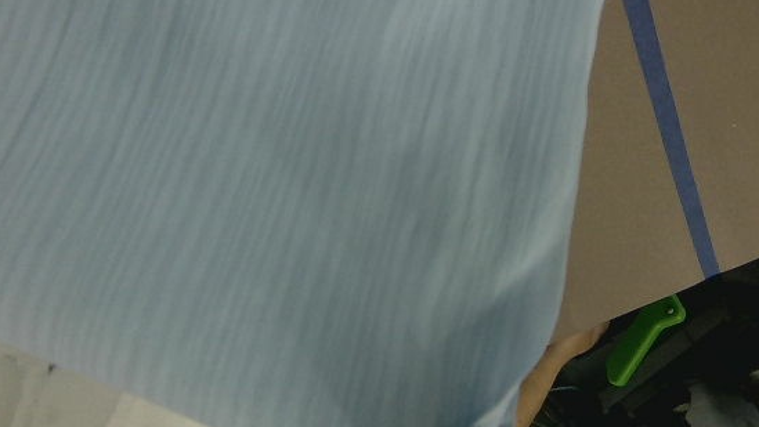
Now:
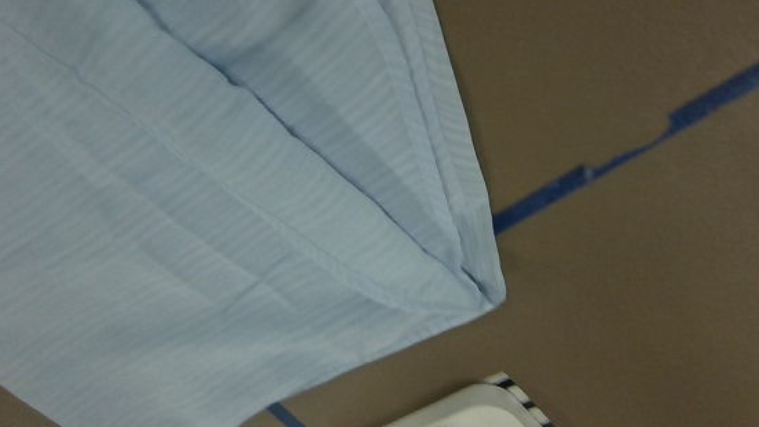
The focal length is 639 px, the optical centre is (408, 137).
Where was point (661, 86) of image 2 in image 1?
out of view
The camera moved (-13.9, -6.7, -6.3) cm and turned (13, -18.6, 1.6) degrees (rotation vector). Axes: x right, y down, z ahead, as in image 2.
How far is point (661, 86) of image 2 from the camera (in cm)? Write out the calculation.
Match in image 1: out of view, so can't triangulate
Depth by eye: about 27.1 cm
